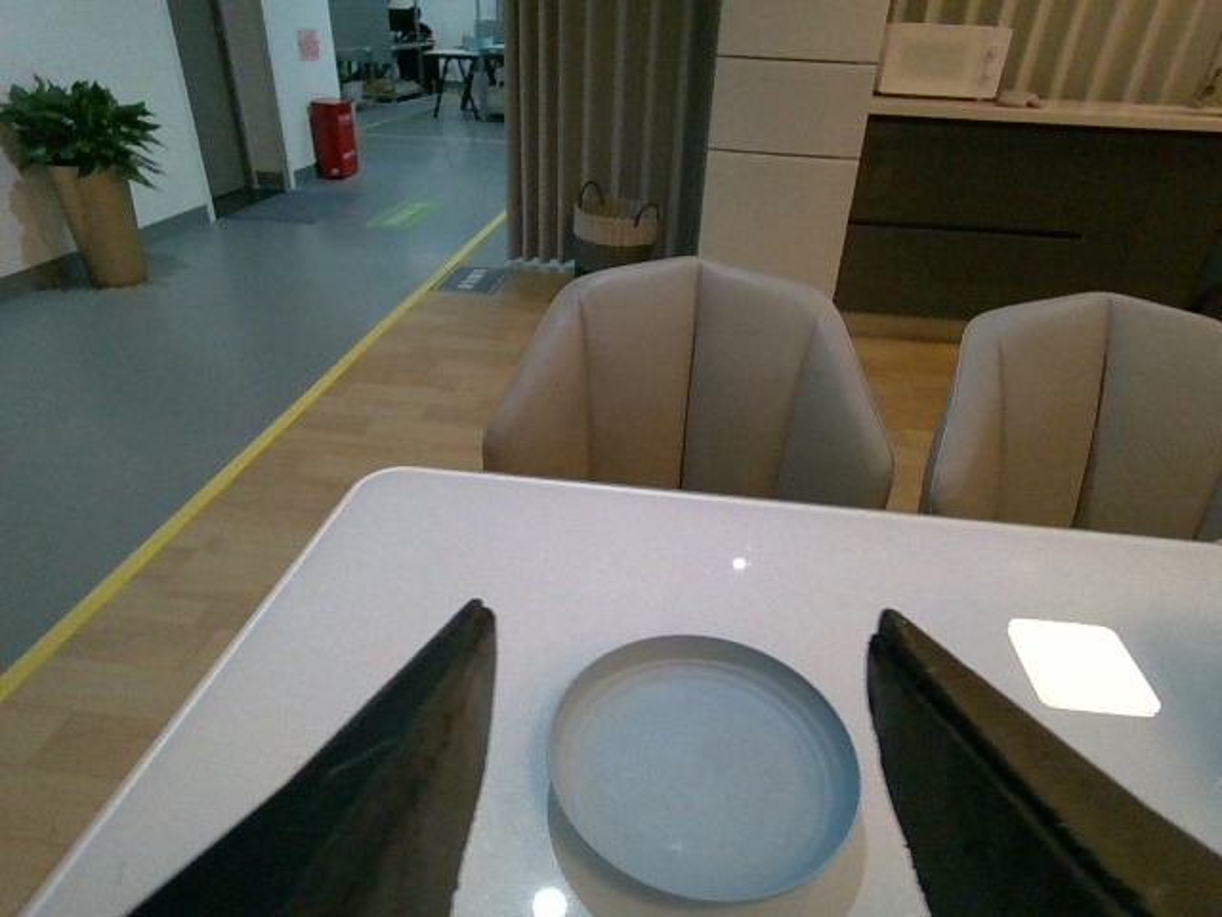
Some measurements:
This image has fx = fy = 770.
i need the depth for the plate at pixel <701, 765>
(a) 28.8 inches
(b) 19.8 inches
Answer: b
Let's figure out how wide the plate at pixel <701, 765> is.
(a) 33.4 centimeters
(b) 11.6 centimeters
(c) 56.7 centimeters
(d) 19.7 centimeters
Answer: d
